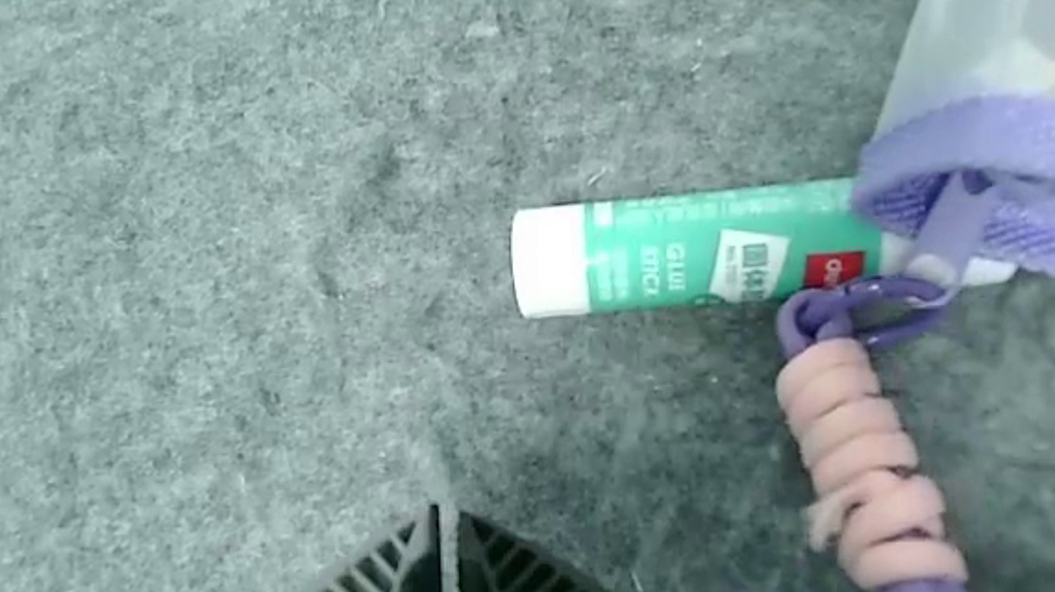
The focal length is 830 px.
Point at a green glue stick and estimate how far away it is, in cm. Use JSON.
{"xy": [696, 259], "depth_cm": 13.7}
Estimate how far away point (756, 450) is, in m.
0.146
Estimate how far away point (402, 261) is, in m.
0.170
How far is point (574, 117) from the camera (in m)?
0.169
